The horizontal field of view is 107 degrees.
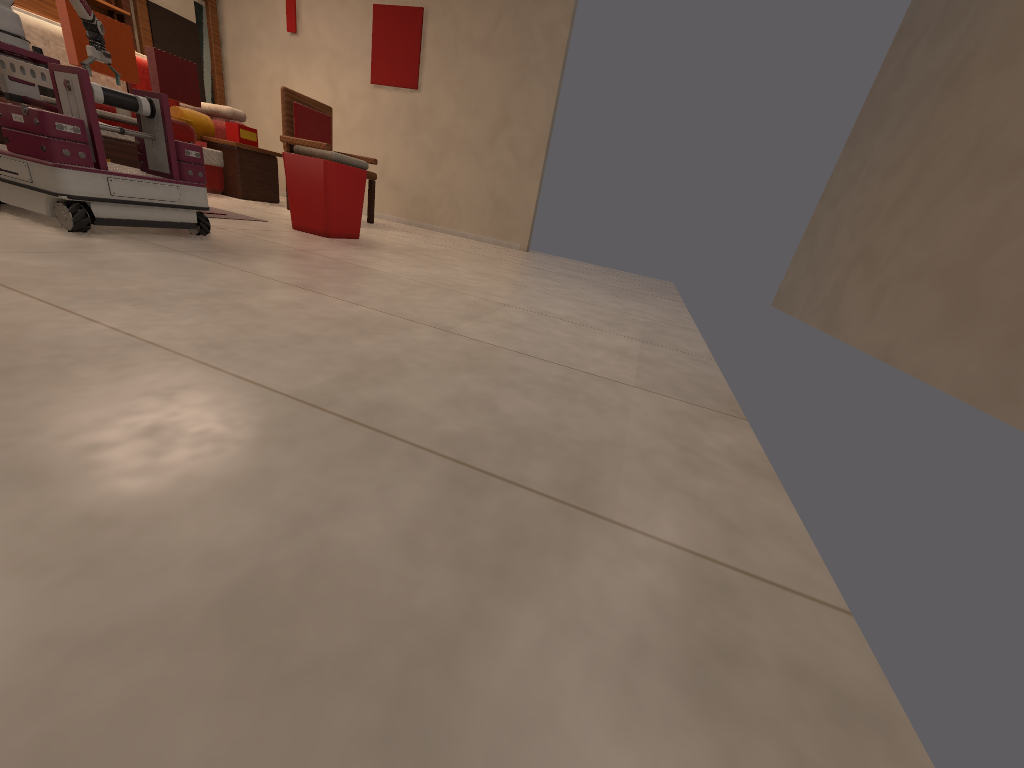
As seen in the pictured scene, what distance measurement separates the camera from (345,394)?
0.733 meters

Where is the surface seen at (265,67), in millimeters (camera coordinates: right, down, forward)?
(-3487, -4477, 5386)

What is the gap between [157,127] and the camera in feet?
5.320

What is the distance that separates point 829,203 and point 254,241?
5000 mm

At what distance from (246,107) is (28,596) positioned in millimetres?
7748

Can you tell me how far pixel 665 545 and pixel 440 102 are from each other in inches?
226.75

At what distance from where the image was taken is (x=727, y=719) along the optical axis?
338mm

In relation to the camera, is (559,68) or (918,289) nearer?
(918,289)

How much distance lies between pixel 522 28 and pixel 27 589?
18.711 ft

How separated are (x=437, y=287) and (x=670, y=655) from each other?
1700 millimetres

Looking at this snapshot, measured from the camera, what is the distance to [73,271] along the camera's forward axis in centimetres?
107.3

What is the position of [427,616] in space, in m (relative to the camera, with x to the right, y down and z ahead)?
(-0.082, 0.227, 0.372)

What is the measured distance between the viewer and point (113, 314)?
864 millimetres

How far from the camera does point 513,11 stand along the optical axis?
420.7cm

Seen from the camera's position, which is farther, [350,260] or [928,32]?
[928,32]

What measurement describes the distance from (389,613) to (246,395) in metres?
0.499

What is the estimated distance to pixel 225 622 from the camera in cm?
33.3

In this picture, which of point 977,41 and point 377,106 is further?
point 377,106

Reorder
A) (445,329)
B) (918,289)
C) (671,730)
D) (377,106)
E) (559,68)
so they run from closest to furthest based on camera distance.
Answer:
1. (671,730)
2. (445,329)
3. (918,289)
4. (559,68)
5. (377,106)

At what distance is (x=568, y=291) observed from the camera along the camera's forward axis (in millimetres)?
2511

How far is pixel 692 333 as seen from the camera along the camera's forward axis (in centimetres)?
198.4

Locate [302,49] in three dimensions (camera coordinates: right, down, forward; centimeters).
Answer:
(-282.1, -450.4, 512.8)

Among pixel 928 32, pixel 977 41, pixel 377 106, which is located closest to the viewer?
pixel 977 41
